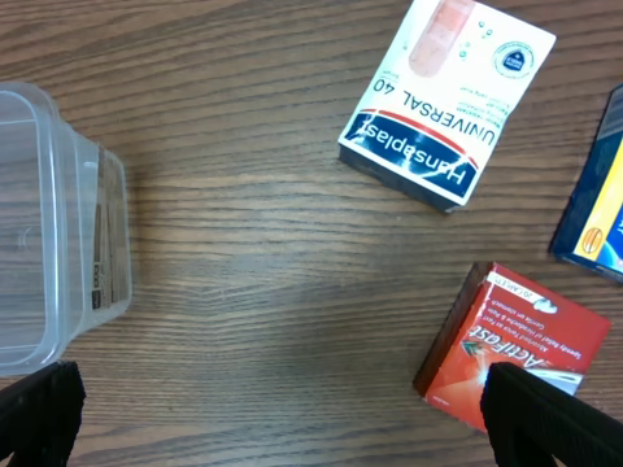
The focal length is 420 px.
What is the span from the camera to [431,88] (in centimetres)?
24.0

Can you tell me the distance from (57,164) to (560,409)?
0.20 metres

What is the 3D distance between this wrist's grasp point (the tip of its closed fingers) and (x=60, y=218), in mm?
145

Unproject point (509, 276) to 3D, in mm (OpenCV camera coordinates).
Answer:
(108, 24, 240)

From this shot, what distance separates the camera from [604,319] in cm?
23.7

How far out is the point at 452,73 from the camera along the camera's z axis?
240mm

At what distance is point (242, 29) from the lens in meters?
0.28

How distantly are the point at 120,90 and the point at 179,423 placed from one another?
0.23 metres

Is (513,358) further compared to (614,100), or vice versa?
(614,100)

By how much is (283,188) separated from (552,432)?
22.0cm

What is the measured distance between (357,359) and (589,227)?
0.15m

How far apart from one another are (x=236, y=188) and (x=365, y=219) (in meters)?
0.09

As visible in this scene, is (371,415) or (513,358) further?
(371,415)

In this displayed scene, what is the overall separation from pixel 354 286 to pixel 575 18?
218mm

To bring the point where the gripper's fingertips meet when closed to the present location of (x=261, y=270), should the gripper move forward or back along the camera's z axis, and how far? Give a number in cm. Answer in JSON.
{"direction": "forward", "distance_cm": 17.9}

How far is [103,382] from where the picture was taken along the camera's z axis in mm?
272

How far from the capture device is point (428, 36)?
0.24 m

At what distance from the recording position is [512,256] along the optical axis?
27.2 centimetres

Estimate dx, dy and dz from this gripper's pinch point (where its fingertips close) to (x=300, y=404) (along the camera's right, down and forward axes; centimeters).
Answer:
(0.1, 7.5, 17.6)

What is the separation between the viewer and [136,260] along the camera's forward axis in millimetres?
275

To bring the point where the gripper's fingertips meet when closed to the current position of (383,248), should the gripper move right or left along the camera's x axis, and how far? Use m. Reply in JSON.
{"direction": "right", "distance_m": 0.053}

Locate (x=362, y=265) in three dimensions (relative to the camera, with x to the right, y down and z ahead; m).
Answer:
(0.032, 0.020, 0.273)

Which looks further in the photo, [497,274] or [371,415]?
[371,415]

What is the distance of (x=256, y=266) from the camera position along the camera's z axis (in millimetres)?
274

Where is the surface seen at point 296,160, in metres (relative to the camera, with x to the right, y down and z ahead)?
(-0.010, -0.048, 0.276)
